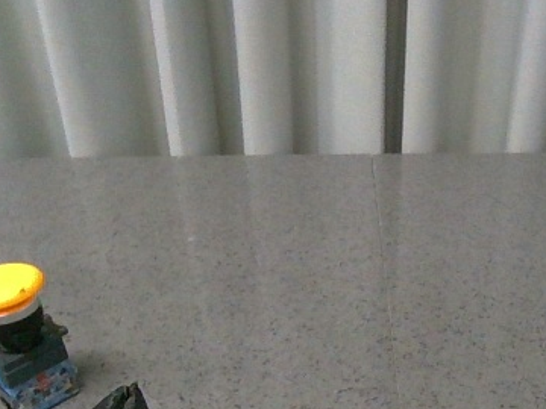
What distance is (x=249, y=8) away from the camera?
2.045 ft

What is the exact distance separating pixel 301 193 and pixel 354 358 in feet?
0.795

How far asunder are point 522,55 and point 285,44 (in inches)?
9.71

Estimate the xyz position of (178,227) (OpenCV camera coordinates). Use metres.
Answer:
(-0.078, 0.020, 0.513)

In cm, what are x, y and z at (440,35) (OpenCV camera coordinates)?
(17.1, -17.1, 61.9)

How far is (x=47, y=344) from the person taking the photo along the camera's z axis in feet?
1.020

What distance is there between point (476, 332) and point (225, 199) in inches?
10.88

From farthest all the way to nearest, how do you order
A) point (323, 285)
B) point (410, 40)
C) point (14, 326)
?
point (410, 40)
point (323, 285)
point (14, 326)

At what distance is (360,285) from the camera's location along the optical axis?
16.49 inches

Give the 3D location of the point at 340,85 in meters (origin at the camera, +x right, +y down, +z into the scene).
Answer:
(0.073, -0.126, 0.658)

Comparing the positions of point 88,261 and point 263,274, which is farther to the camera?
point 88,261

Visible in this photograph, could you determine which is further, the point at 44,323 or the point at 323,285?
the point at 323,285

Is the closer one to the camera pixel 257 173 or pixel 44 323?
pixel 44 323

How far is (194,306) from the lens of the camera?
40.3cm

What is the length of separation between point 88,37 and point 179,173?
6.84 inches

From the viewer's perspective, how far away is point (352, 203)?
540mm

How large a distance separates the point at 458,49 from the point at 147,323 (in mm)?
442

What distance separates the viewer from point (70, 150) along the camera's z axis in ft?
2.318

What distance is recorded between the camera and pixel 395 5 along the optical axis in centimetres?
62.5

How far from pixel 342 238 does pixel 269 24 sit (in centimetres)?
26.4

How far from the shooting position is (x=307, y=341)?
0.364 m

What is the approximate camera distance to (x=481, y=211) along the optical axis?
516mm

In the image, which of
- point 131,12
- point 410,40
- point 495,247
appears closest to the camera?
point 495,247
